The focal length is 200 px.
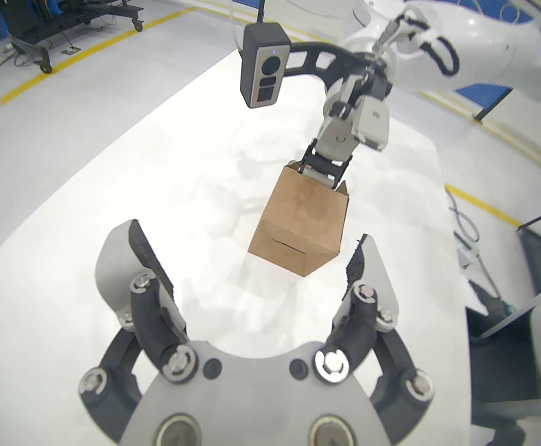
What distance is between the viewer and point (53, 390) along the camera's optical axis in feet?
0.480

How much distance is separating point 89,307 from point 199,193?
0.176 meters

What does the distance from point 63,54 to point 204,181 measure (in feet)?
7.171

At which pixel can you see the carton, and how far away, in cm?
(303, 214), 20.2 cm

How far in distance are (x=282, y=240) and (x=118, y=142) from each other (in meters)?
0.284

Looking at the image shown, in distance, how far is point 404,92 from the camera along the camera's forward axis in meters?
2.178

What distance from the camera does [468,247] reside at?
1122 mm

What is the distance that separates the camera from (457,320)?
10.87 inches

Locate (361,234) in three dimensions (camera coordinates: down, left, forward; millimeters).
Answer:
(12, -160, 313)

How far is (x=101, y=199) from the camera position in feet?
0.796

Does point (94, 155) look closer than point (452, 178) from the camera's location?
Yes

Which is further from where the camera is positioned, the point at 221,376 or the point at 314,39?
the point at 314,39

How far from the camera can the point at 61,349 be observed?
0.163 m

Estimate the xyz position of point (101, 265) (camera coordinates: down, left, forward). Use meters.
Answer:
(0.015, 0.061, 0.076)

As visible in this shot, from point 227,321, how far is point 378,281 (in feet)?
0.540

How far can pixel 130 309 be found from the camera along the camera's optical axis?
74 millimetres

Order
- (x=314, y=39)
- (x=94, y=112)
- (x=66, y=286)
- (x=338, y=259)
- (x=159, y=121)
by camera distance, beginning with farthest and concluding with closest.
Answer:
1. (x=314, y=39)
2. (x=94, y=112)
3. (x=159, y=121)
4. (x=338, y=259)
5. (x=66, y=286)

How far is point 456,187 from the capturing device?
4.798 ft
